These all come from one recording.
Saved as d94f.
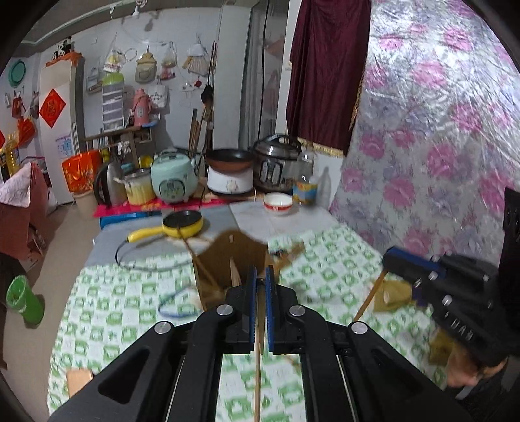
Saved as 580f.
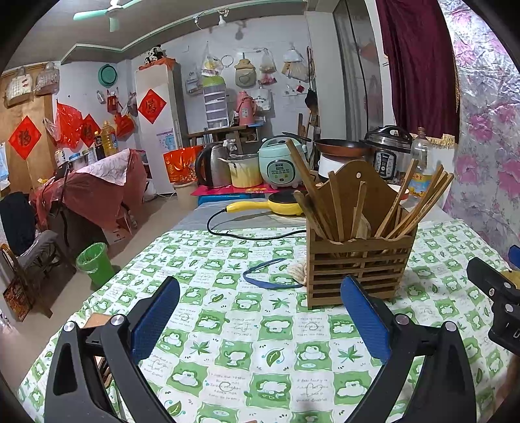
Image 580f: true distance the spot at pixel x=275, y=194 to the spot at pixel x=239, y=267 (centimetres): 36
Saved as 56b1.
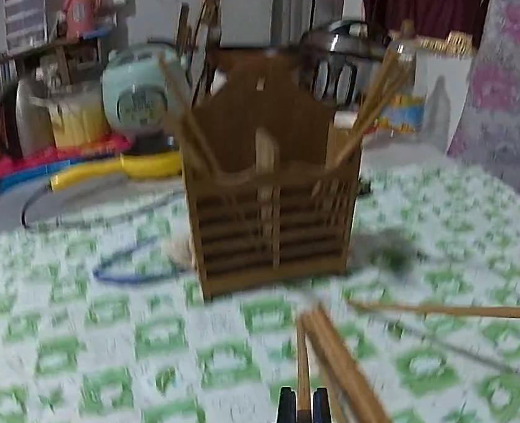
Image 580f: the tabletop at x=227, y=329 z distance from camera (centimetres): 24
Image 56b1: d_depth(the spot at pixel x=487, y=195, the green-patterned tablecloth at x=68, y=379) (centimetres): 30
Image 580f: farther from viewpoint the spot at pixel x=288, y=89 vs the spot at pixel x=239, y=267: spot at pixel x=288, y=89
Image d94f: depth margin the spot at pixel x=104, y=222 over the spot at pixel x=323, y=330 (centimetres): 67
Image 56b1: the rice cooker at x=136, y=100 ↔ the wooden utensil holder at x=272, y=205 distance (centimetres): 62
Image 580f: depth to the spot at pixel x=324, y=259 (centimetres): 23
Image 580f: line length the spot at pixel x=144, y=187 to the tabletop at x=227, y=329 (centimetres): 195
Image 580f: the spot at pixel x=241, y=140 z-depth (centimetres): 197
